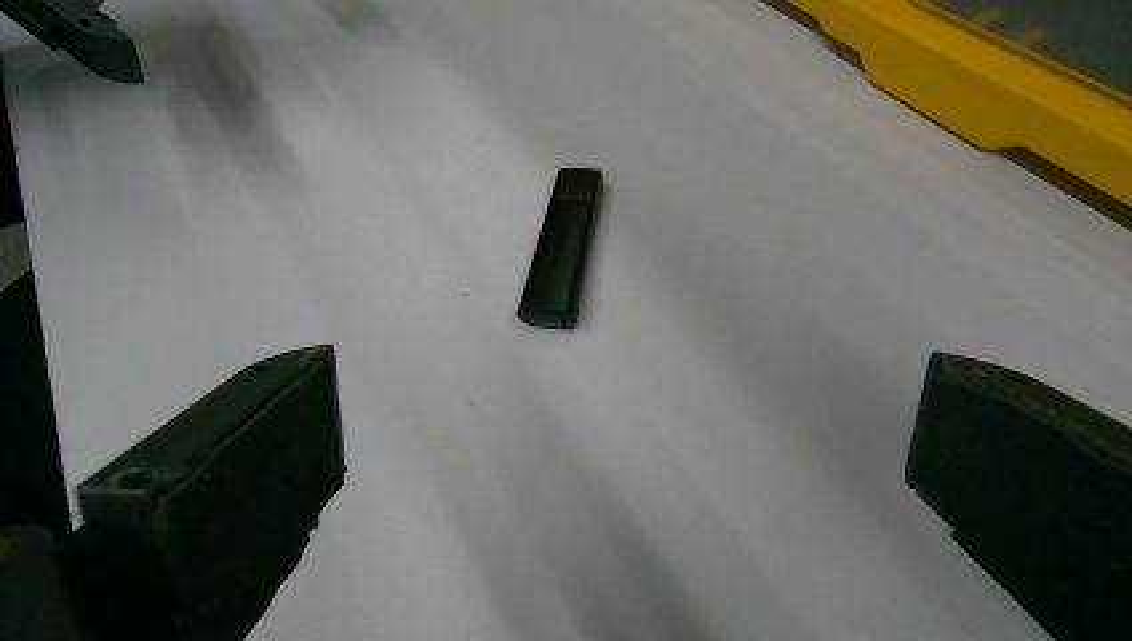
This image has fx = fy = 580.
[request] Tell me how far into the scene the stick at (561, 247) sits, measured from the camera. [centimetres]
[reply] 18.7 cm.
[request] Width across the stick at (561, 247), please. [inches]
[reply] 0.7 in.
